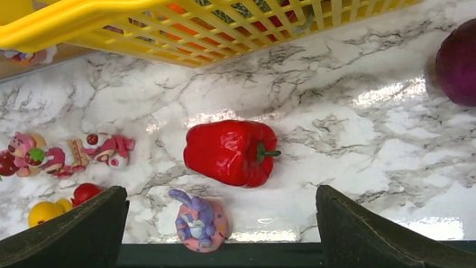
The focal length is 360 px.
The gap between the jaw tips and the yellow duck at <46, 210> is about 15 inches.
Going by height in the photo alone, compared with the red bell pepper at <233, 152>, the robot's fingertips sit lower.
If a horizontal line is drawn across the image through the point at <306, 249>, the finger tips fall above it.
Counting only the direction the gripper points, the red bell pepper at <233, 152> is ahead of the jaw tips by 5 inches.
